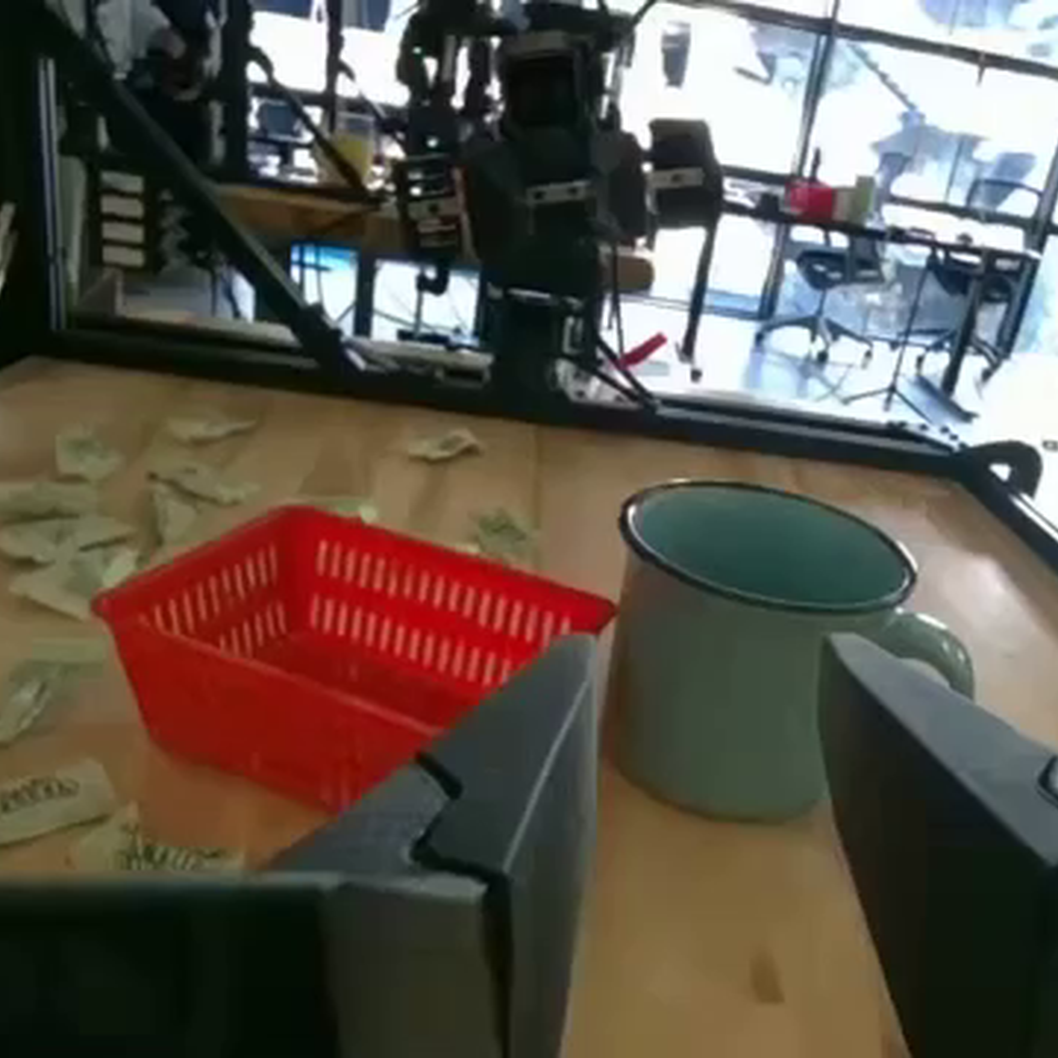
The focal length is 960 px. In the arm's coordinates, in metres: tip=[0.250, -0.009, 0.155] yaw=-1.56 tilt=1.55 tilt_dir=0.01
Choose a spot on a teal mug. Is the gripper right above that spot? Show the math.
Teal mug: at (803, 553)
Spot straight below the gripper: below the picture
Error right in the picture ≈ 0.070 m
Error up in the picture ≈ 0.273 m
Picture right, in the arm's axes = (cos(yaw), sin(yaw)) = (cos(-1.56), sin(-1.56)) = (0.011, -1.000)
Picture up, in the arm's axes = (-sin(yaw), cos(yaw)) = (1.000, 0.011)
Move = error right × picture right + error up × picture up = 0.070 × (0.011, -1.000) + 0.273 × (1.000, 0.011) = (0.274, -0.067) m
New position = tip + move = (0.250, -0.009) + (0.274, -0.067) = (0.524, -0.076) m
Distance to move = √(0.274² + (-0.067)²) = 0.282 m
Lined up (within 0.02 m)? 0.282 ≥ 0.02, so no
